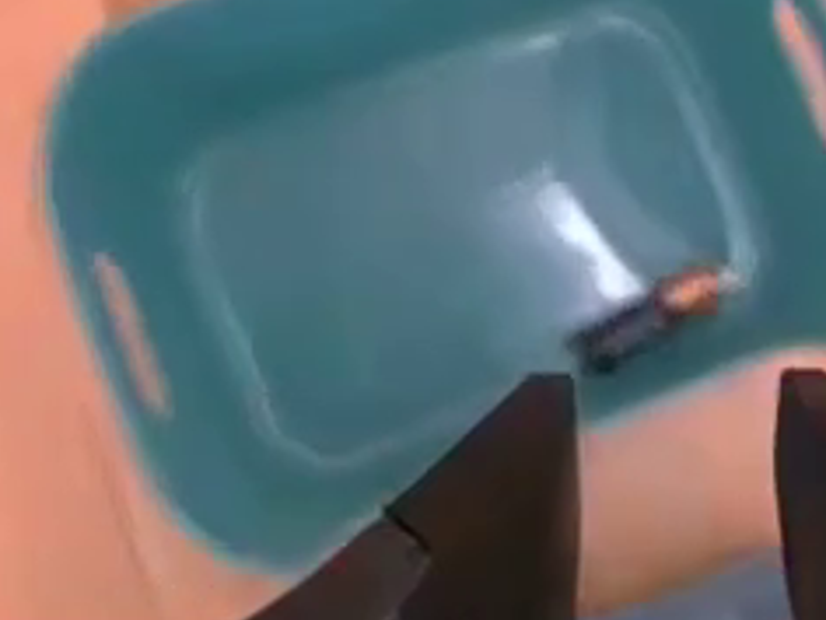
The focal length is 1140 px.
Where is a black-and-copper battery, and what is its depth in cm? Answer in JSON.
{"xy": [687, 295], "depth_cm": 35.3}
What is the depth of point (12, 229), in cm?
35.3
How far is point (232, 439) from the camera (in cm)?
32.4
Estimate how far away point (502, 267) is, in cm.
36.1
